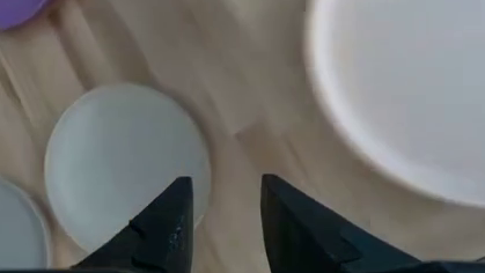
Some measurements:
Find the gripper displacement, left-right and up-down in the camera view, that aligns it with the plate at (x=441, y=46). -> right 0.137 m, then up 0.024 m
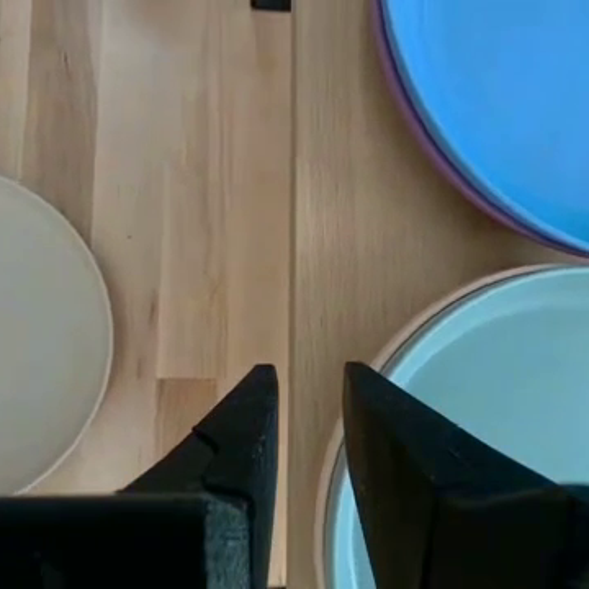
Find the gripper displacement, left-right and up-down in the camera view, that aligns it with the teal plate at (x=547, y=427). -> right 0.096 m, then down 0.060 m
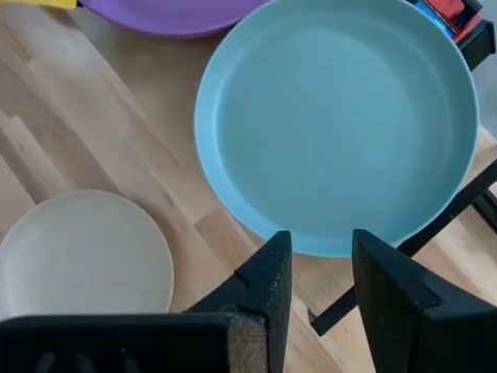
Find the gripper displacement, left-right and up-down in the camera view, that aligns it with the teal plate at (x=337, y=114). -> right 0.022 m, then up 0.019 m
